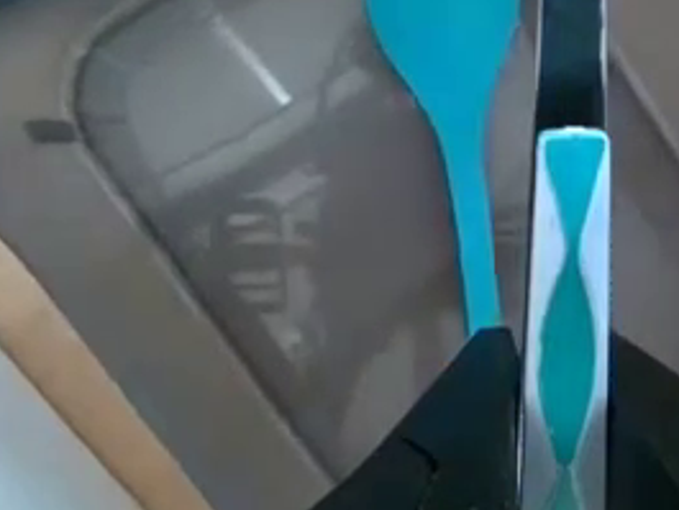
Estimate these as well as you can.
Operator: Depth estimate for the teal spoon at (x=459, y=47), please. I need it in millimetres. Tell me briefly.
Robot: It's 195 mm away.
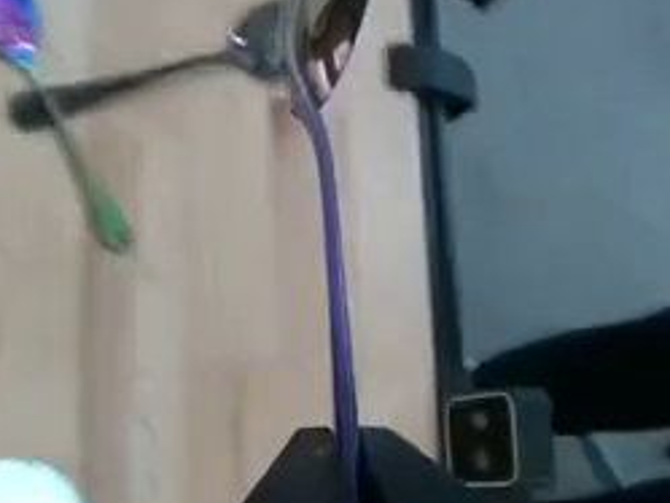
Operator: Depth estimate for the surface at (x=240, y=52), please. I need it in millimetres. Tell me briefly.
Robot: It's 432 mm away.
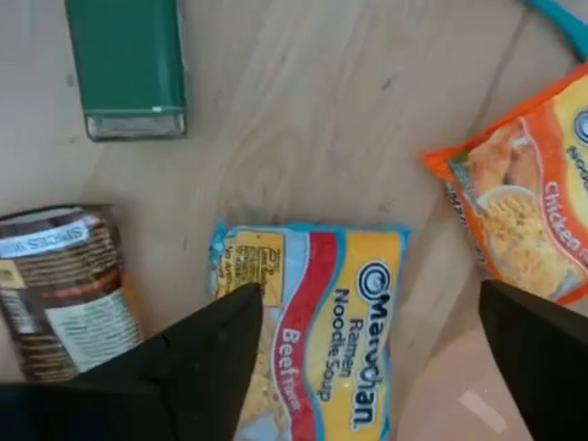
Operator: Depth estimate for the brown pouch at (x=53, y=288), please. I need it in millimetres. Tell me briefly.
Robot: It's 201 mm away.
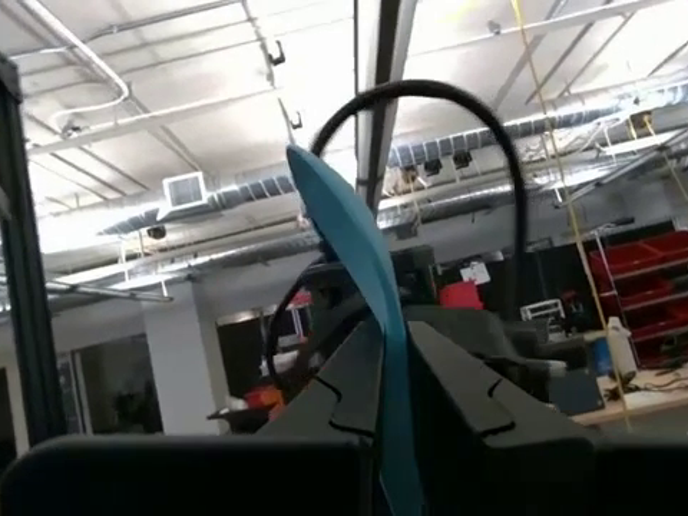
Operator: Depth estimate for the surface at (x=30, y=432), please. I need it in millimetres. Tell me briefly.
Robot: It's 583 mm away.
